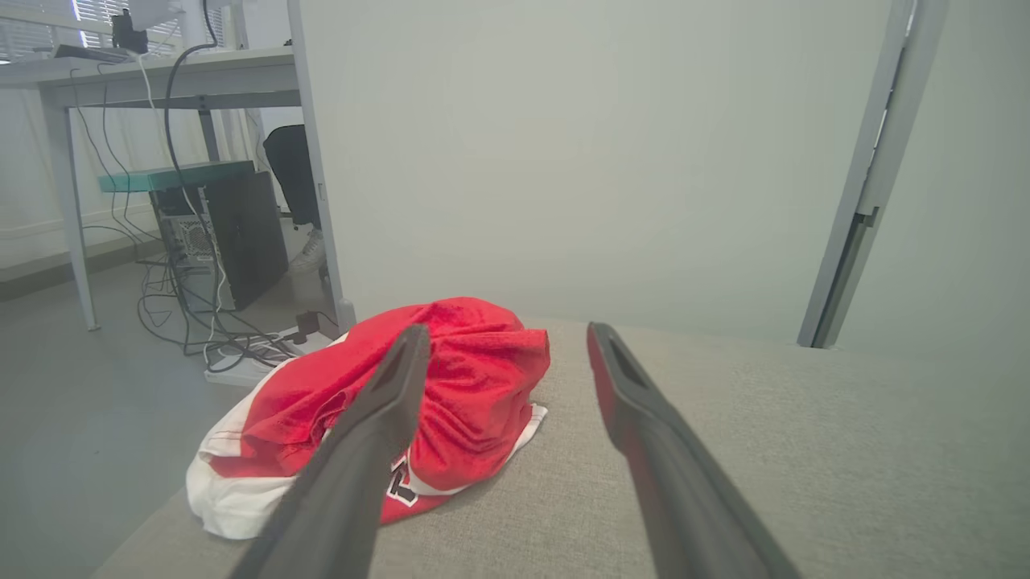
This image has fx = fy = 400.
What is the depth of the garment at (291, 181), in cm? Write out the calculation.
True size ≈ 31.7 cm
Edges: (282, 126), (299, 224)
Size in pixels = √((299 - 282)² + (224 - 126)²) = 99 px
Depth = focal length × true size / size in pixels = 400 × 31.7 / 99 = 128.1 cm
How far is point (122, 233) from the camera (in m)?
1.85
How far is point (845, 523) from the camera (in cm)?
23.2
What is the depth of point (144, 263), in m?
1.89
